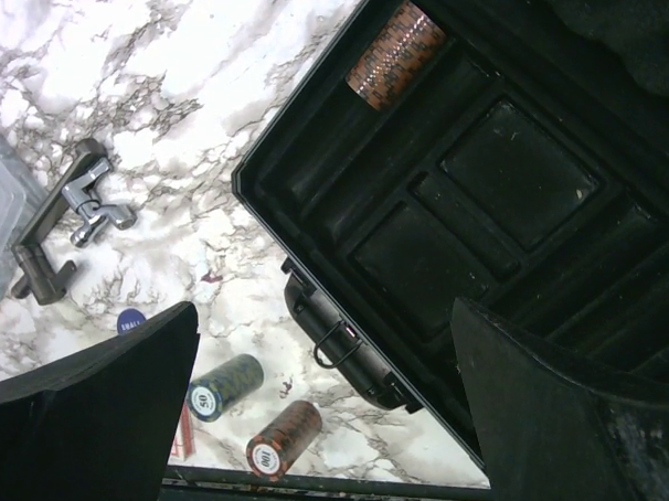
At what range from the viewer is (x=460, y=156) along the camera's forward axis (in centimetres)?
32.0

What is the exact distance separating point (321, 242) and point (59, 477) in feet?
0.94

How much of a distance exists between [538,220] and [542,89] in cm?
9.0

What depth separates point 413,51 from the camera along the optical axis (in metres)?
0.30

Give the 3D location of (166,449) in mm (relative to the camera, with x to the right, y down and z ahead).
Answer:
(-48, 56, 122)

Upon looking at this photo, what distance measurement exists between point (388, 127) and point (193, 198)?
218 mm

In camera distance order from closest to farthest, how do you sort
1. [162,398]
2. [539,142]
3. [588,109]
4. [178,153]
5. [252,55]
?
[162,398]
[588,109]
[539,142]
[252,55]
[178,153]

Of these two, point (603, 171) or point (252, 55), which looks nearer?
point (603, 171)

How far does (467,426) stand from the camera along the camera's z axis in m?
0.31

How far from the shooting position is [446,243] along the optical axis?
0.33 metres

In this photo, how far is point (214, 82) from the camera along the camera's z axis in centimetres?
41.4

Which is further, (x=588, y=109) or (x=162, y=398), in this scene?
(x=588, y=109)

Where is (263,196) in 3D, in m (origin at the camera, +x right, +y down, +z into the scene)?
(-0.059, -0.044, 0.358)

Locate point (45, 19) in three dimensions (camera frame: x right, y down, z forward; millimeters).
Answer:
(-330, -264, 496)

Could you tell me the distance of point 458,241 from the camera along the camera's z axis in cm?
32.5

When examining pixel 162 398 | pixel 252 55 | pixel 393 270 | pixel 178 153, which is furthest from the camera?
pixel 178 153

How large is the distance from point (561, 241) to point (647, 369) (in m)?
0.10

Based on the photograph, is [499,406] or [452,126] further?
[452,126]

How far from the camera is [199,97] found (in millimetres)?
423

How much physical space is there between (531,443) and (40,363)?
661 millimetres

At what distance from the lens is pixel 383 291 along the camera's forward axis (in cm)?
35.7

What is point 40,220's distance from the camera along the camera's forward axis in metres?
0.51

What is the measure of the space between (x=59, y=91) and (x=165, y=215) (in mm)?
208
